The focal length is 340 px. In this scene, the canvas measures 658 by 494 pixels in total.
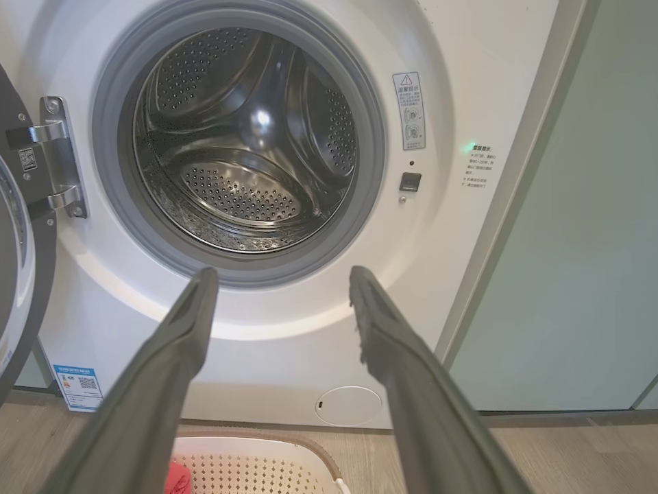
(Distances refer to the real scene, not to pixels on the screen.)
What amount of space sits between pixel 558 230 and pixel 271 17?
42.1 centimetres

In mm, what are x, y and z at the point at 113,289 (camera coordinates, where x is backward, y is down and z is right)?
(-433, 58, -292)

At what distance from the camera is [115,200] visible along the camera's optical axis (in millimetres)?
384

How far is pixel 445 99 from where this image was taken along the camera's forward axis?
356mm

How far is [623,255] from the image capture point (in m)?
0.487

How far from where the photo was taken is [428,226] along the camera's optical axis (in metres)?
0.426

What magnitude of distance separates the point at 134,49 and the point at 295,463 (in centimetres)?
54.2

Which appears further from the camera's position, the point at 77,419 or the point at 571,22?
the point at 77,419

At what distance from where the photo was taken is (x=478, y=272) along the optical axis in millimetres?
484

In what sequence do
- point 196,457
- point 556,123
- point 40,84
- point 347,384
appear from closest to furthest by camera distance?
point 40,84, point 556,123, point 196,457, point 347,384

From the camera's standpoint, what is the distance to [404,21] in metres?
0.319

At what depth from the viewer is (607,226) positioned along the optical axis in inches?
18.05

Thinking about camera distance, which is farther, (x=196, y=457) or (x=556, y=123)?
(x=196, y=457)

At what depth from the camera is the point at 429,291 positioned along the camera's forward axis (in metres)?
0.472

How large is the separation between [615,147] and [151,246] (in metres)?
0.569

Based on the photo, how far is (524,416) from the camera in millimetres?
737

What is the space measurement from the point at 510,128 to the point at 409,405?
383mm

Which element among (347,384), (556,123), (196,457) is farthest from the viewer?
(347,384)

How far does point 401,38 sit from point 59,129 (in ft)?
1.225

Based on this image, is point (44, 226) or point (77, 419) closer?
point (44, 226)

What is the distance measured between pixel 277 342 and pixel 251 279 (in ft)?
0.350

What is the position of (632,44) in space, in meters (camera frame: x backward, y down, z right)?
(-0.347, -0.203, 0.306)

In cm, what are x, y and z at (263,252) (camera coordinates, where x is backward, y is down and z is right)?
(-48.2, 0.8, -9.4)
